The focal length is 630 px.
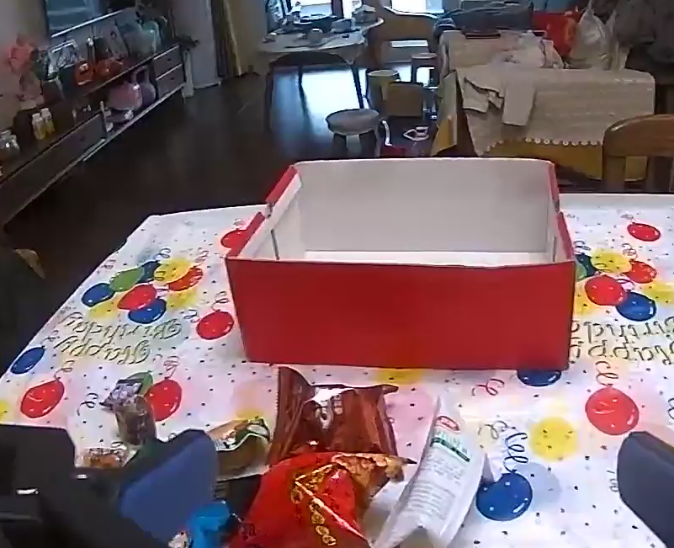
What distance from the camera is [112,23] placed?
391.0cm

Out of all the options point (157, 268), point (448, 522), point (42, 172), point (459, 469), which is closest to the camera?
point (448, 522)

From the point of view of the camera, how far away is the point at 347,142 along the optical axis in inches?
132.14

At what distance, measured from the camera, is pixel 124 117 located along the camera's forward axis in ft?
12.016

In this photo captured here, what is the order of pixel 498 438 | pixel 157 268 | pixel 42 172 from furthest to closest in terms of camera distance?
1. pixel 42 172
2. pixel 157 268
3. pixel 498 438

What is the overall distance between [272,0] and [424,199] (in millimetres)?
4846

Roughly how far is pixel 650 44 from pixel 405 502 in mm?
2124

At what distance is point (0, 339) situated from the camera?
717 mm

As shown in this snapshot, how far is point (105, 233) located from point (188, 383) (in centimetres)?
230.3

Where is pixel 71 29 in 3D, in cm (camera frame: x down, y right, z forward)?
(-151.4, -169.5, 347.1)

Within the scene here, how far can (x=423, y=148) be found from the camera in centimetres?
258.1

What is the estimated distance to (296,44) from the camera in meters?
3.626

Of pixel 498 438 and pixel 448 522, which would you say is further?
pixel 498 438

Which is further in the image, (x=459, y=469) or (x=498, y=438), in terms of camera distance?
(x=498, y=438)

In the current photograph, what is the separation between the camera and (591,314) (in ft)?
1.819

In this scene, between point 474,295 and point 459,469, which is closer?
point 459,469

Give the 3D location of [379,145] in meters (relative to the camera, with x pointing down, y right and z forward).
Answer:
(-0.653, 0.210, 3.138)

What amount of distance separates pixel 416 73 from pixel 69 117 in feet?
7.762

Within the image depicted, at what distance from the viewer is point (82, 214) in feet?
9.378

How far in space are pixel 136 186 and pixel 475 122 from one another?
180.6cm

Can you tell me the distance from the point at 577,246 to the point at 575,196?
0.137 meters

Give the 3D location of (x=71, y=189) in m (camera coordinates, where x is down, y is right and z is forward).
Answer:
(-0.453, -1.446, 3.161)

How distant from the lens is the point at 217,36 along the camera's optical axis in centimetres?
475.9
